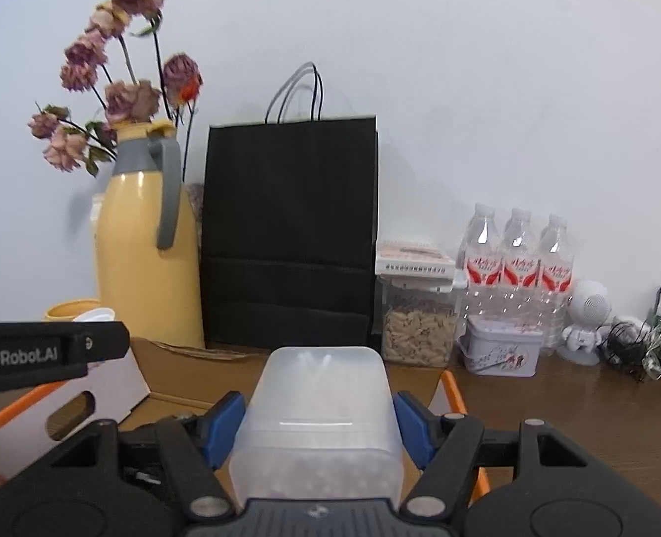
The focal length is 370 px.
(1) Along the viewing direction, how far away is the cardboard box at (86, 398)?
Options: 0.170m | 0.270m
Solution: 0.270m
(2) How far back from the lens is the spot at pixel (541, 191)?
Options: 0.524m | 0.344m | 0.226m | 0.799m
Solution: 0.524m
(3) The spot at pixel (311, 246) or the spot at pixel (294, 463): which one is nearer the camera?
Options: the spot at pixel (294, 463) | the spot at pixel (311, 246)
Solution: the spot at pixel (294, 463)
